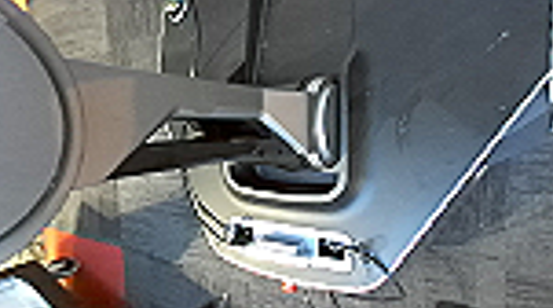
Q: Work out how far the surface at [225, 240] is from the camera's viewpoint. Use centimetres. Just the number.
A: 56.1
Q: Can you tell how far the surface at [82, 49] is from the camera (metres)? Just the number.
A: 1.289
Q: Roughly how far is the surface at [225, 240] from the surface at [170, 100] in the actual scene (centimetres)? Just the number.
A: 37.9
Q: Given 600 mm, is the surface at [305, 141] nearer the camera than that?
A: yes
